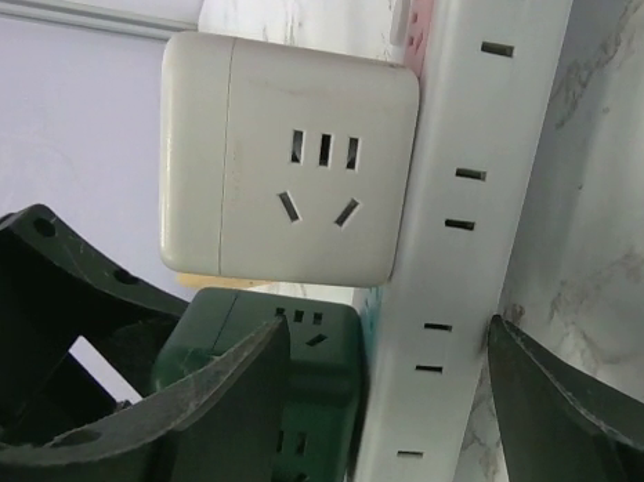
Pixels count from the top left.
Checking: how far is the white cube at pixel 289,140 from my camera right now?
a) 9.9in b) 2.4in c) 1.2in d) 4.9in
d
